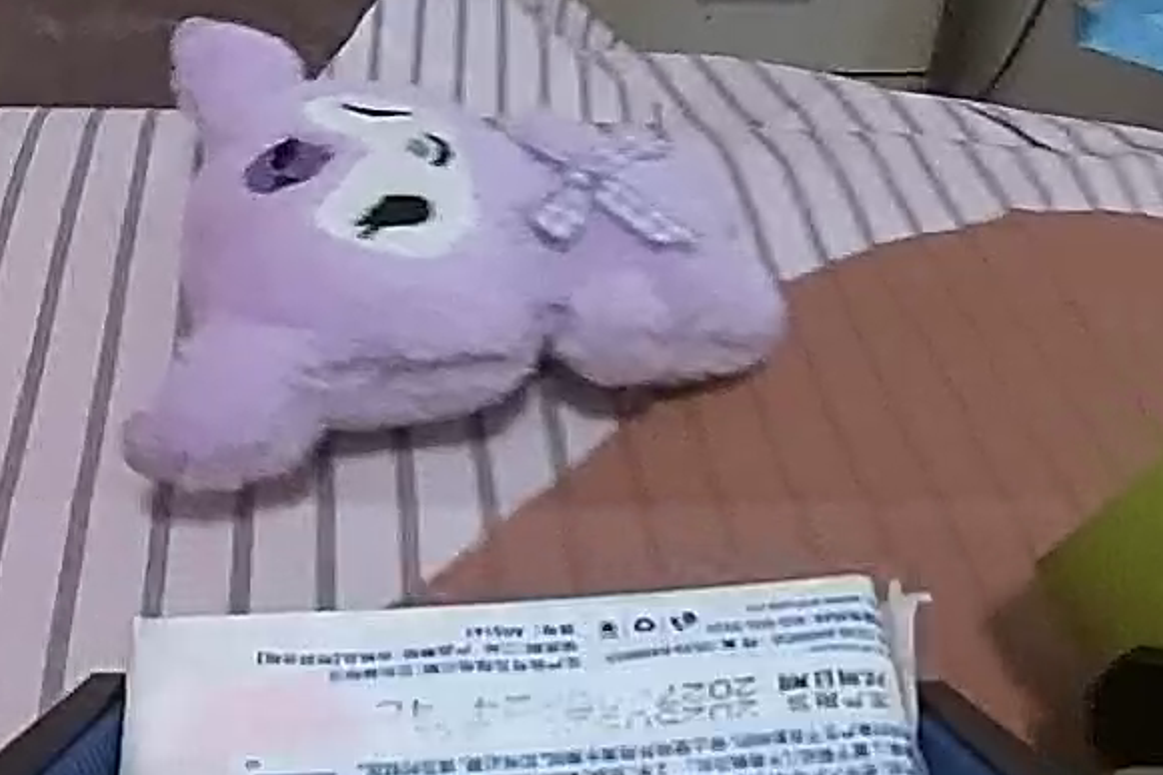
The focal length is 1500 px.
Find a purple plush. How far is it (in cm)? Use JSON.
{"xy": [385, 253], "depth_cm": 22.2}
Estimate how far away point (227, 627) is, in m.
0.14
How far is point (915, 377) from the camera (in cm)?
26.5
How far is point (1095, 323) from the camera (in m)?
0.28
